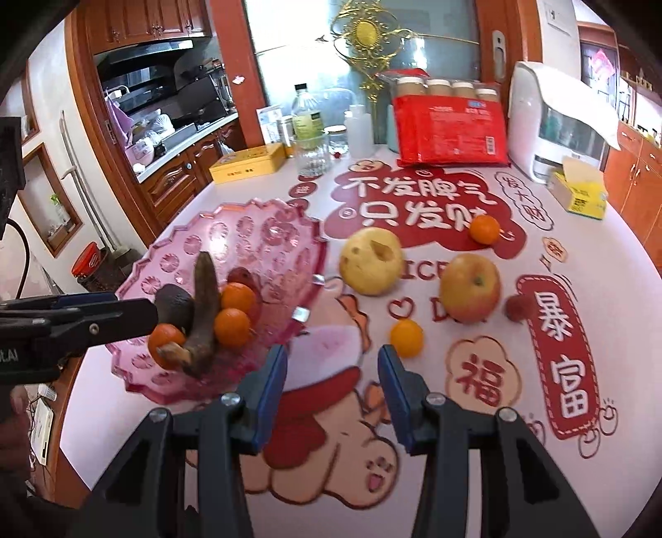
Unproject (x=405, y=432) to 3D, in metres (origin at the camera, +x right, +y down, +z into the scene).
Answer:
(0.024, 0.047, 0.069)

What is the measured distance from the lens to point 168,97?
4.507 ft

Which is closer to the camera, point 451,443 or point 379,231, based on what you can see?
point 451,443

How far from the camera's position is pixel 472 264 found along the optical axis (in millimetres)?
209

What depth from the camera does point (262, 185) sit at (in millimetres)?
511

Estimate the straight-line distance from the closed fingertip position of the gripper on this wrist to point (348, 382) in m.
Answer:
0.099

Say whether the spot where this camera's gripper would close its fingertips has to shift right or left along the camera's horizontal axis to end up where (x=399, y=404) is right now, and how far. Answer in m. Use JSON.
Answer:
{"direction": "right", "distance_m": 0.023}

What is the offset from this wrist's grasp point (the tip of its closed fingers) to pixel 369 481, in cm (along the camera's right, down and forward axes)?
(2.8, 11.8, 2.3)

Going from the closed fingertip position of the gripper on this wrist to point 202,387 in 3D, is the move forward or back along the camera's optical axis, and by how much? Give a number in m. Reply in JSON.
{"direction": "forward", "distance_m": 0.026}

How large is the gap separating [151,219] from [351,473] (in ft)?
4.420

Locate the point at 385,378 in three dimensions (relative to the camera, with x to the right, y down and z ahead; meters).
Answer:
(0.023, 0.040, 0.102)

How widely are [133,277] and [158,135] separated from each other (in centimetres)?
139.4

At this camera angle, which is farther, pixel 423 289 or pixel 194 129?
pixel 194 129

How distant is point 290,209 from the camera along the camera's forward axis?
0.935ft

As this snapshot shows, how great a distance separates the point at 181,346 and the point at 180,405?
72 mm

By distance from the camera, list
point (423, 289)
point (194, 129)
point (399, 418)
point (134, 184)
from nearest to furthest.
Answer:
point (399, 418) < point (423, 289) < point (134, 184) < point (194, 129)

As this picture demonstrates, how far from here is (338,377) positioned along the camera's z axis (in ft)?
0.715

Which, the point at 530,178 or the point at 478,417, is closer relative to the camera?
the point at 478,417

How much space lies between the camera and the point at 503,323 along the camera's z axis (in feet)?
0.736

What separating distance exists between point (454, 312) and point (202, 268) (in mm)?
254

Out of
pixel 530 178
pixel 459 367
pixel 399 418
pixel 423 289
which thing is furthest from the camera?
pixel 530 178

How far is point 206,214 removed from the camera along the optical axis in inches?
12.74

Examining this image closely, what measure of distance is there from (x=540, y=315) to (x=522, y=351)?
0.061m

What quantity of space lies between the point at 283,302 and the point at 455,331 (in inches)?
7.19

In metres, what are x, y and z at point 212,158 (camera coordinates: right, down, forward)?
(-0.864, -0.905, 1.504)

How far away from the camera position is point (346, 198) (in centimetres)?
41.8

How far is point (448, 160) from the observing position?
446 millimetres
